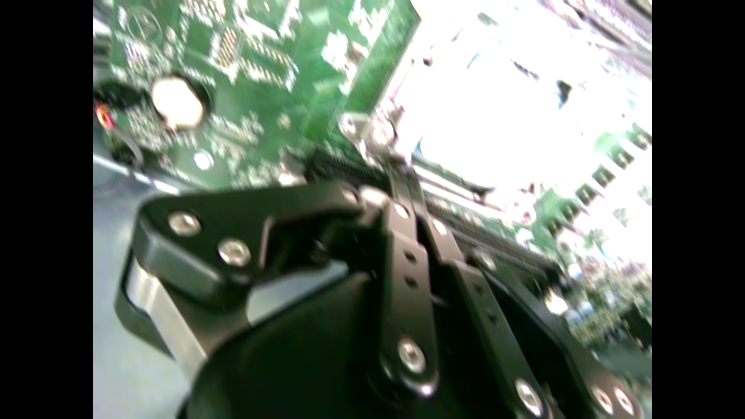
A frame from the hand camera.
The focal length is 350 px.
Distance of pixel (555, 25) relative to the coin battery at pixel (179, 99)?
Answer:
approx. 144 mm
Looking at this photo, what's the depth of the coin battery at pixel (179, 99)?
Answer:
approx. 137 mm
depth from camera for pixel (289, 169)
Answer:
approx. 140 mm
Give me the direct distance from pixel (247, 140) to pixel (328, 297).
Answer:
approx. 101 mm
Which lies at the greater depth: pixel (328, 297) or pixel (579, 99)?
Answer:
pixel (579, 99)
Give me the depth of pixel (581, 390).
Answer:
approx. 76 mm
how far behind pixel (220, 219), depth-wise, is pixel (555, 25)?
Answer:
approx. 42 mm
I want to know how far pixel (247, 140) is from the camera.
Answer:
approx. 152 mm
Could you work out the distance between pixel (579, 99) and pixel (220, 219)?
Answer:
approx. 132 mm
